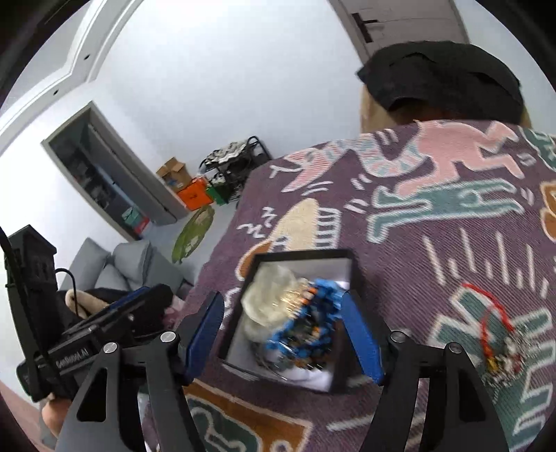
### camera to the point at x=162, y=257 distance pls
137.1 cm.

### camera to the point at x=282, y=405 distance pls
15.7 cm.

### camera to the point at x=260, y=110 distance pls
148.1 cm.

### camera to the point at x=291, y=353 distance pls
15.6 cm.

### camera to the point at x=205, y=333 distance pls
8.2 cm.

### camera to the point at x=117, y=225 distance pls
178.2 cm.

